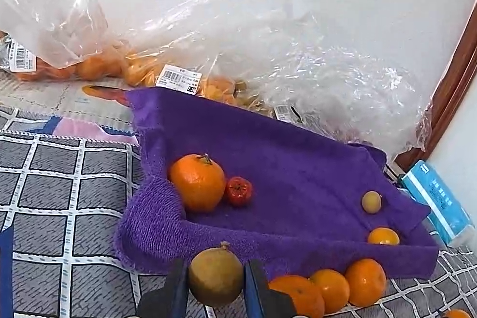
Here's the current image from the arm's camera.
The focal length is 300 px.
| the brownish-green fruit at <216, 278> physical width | 2.2 centimetres |
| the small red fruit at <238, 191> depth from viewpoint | 23.7 centimetres |
